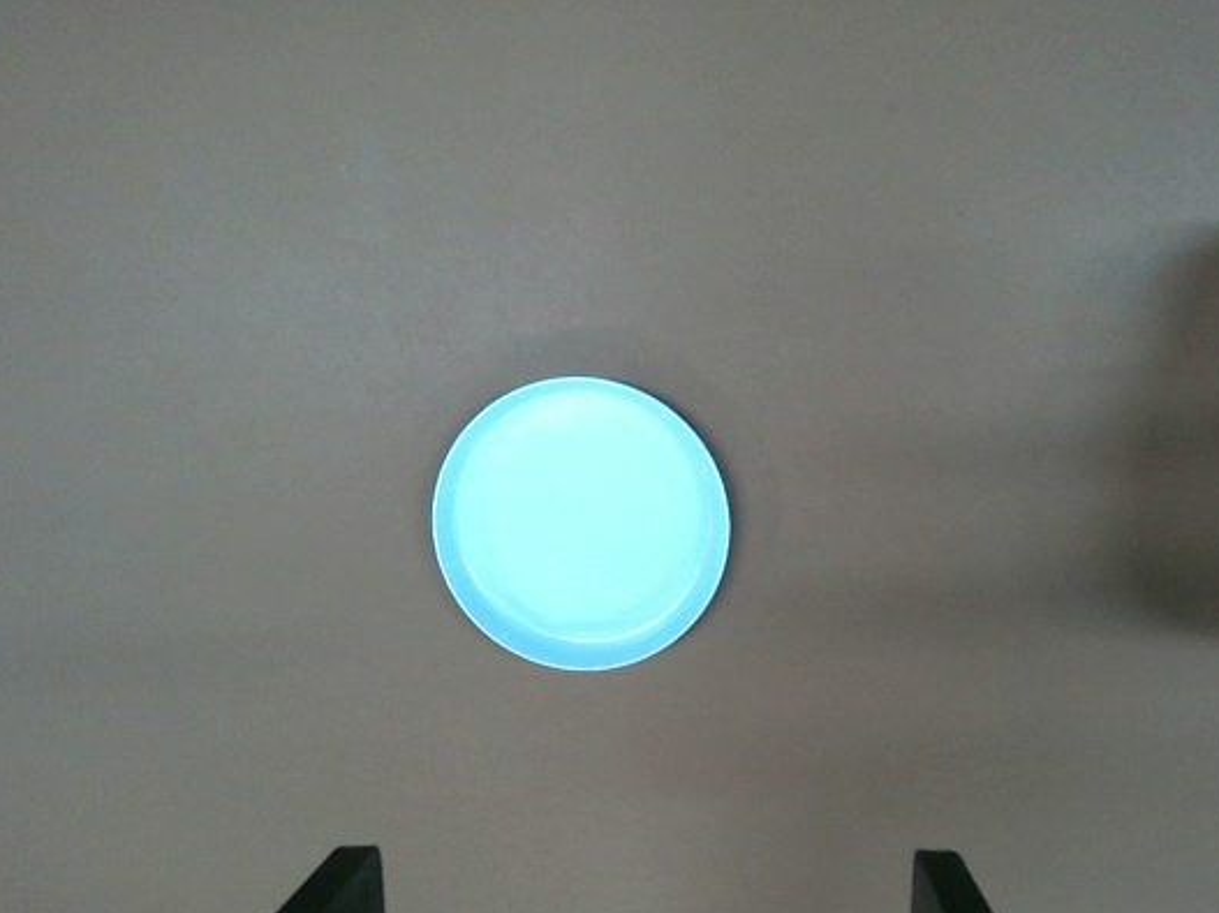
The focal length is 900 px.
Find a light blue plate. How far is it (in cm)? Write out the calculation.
Location: (581, 500)
Edges: (475, 418), (686, 629)
Size in the image = √((686 − 475)² + (629 − 418)²) = 298 px
Actual size ≈ 18.5 cm
Depth = focal length × actual size / size in the image = 900 × 18.5 / 298 = 55.9 cm
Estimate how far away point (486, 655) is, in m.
0.598
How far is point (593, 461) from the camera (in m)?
0.564
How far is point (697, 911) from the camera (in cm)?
63.6
